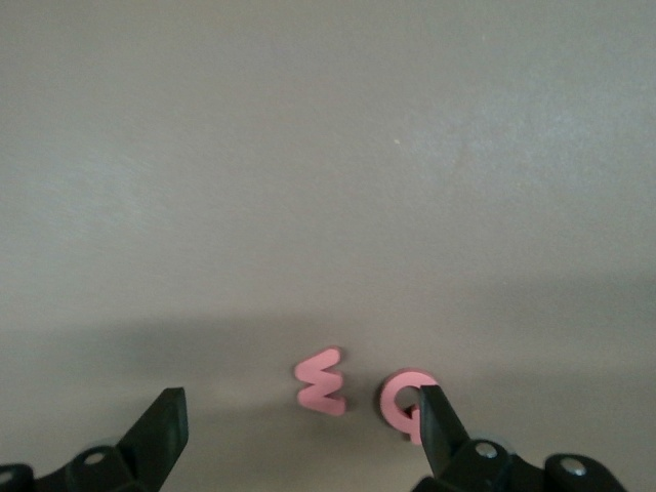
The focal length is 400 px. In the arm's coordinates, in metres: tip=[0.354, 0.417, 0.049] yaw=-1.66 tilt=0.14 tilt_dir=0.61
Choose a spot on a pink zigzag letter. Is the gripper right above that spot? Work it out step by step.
Pink zigzag letter: at (324, 381)
Going straight down, the gripper lands at: (317, 358)
Offset right in the image ~ 0.004 m
Offset up in the image ~ -0.013 m
Image right, in the arm's axes = (cos(yaw), sin(yaw)) = (cos(-1.66), sin(-1.66)) = (-0.089, -0.996)
Image up, in the arm's axes = (-sin(yaw), cos(yaw)) = (0.996, -0.089)
Move = offset right * image right + offset up * image up = 0.004 * (-0.089, -0.996) + (-0.013) * (0.996, -0.089) = (-0.013, -0.003) m
Goal = tip + move = (0.354, 0.417) + (-0.013, -0.003) = (0.341, 0.414) m
Length of the move = sqrt((-0.013)**2 + (-0.003)**2) = 0.013 m
Lined up (within 0.02 m)? 0.013 < 0.02, so yes
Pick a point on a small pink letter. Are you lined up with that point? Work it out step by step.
Small pink letter: at (404, 420)
Going straight down, the gripper lands at: (317, 358)
Offset right in the image ~ 0.046 m
Offset up in the image ~ -0.032 m
Image right, in the arm's axes = (cos(yaw), sin(yaw)) = (cos(-1.66), sin(-1.66)) = (-0.089, -0.996)
Image up, in the arm's axes = (-sin(yaw), cos(yaw)) = (0.996, -0.089)
Move = offset right * image right + offset up * image up = 0.046 * (-0.089, -0.996) + (-0.032) * (0.996, -0.089) = (-0.036, -0.043) m
Goal = tip + move = (0.354, 0.417) + (-0.036, -0.043) = (0.318, 0.374) m
Length of the move = sqrt((-0.036)**2 + (-0.043)**2) = 0.056 m
Lined up (within 0.02 m)? 0.056 >= 0.02, so no
